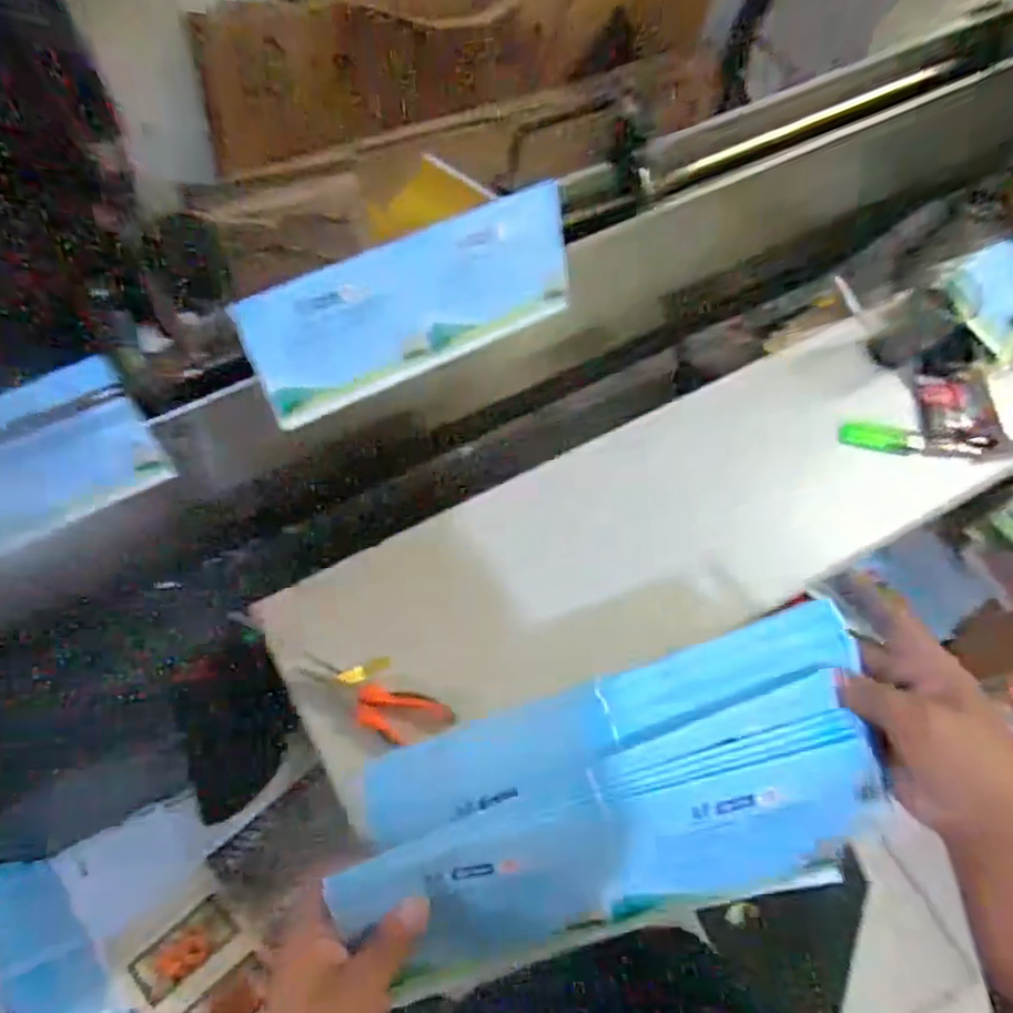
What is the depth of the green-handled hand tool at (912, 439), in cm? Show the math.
Edges: (837, 430), (981, 454)
True span across the view ≈ 16.1 cm
Apparent span = sqrt((981 - 837)^2 + (454 - 430)^2) = 146 px
Focal length ≈ 680 px
Depth = focal length * true span / apparent span = 680 * 16.1 / 146 = 75.0 cm
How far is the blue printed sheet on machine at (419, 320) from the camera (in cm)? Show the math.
Edges: (250, 367), (563, 237)
True span across the view ≈ 30.3 cm
Apparent span = sqrt((563 - 250)^2 + (367 - 237)^2) = 339 px
Depth = focal length * true span / apparent span = 680 * 30.3 / 339 = 60.8 cm
